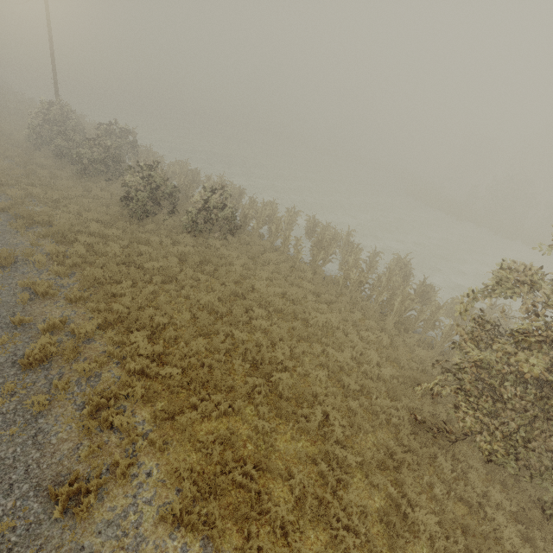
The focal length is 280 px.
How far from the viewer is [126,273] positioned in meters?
10.3

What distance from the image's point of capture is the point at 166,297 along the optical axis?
10.3m

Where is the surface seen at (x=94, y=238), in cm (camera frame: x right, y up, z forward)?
(-768, 162, 1168)

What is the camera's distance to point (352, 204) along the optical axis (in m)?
31.0

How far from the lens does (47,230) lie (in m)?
11.4

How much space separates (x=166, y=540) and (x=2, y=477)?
3.15 m

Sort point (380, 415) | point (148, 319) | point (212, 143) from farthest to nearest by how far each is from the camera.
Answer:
1. point (212, 143)
2. point (148, 319)
3. point (380, 415)

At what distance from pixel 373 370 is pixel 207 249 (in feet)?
29.0

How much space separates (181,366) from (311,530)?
465 centimetres

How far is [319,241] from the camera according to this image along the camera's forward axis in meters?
15.2

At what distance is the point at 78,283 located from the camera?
9648 millimetres

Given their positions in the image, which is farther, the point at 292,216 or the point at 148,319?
the point at 292,216

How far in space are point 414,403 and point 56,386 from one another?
9292mm

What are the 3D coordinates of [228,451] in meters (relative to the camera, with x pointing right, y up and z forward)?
(-0.99, -3.62, 5.73)

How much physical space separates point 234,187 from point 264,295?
1161 centimetres

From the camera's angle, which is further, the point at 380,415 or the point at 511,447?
the point at 380,415

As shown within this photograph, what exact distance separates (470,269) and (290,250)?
49.0ft

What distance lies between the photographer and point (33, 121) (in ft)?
65.5

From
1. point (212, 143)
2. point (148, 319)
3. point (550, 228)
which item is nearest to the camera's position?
point (148, 319)

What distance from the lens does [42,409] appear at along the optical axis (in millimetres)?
5938

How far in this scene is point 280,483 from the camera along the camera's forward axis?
596cm

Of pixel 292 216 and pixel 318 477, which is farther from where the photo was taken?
pixel 292 216
